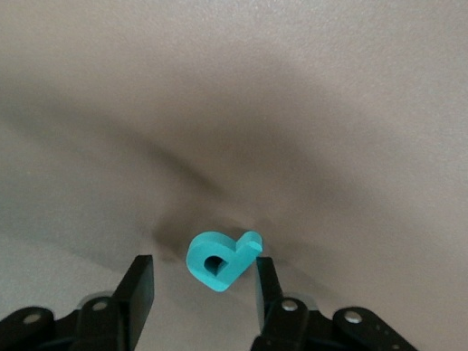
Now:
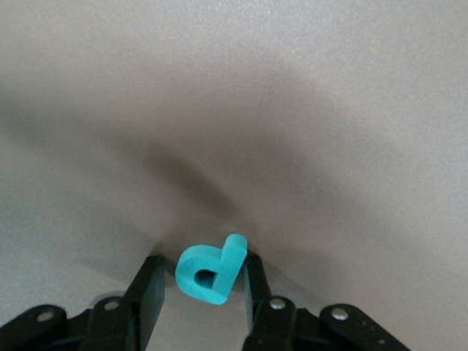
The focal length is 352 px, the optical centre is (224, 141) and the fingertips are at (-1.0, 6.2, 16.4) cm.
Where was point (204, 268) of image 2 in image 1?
[213, 252]
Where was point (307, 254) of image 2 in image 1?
[313, 247]
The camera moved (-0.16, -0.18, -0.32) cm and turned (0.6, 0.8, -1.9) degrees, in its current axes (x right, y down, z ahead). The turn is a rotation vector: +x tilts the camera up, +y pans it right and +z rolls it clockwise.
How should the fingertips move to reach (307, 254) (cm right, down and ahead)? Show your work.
In image 1: (313, 247)
Lens distortion: small
With the camera's turn undone = (313, 247) rotated by (-0.6, -0.8, 1.9) degrees = (304, 253)
Parallax in x = 304 - 307 = -3 px, too small to triangulate
Depth ≈ 15.0 cm
Right of the camera = (x - centre x) * depth / focal length = (307 - 224) * 15.0 / 352 = 3.5 cm
Down from the camera = (y - centre y) * depth / focal length = (254 - 141) * 15.0 / 352 = 4.8 cm
Offset = (right, down, depth) - fingertips = (3.5, 4.8, 15.0) - (-1.0, 6.2, 16.4) = (4.5, -1.4, -1.4) cm
Between the fingers? maybe
